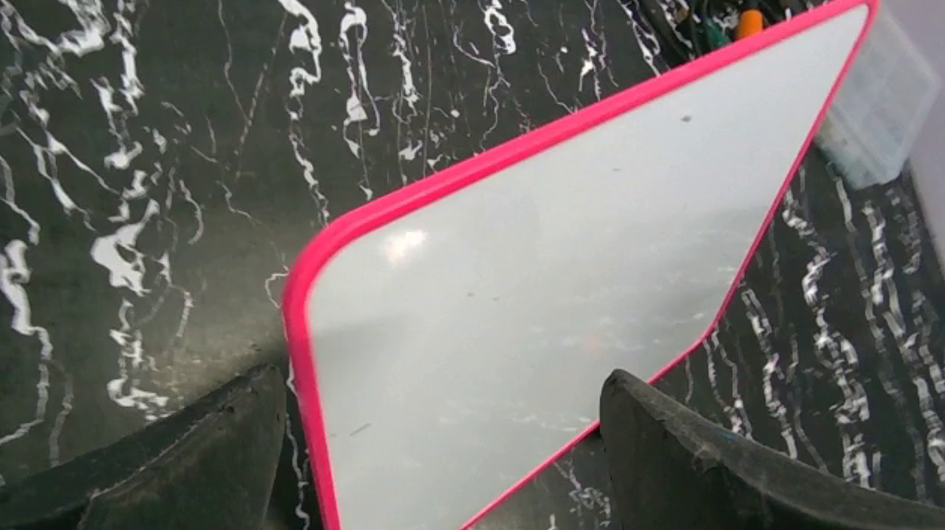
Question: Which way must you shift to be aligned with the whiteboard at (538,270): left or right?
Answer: Going by the photo, right.

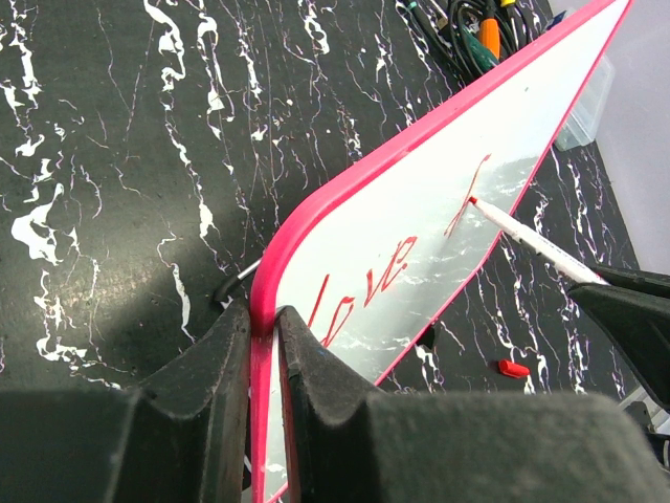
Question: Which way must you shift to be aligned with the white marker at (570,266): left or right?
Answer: Going by the photo, right.

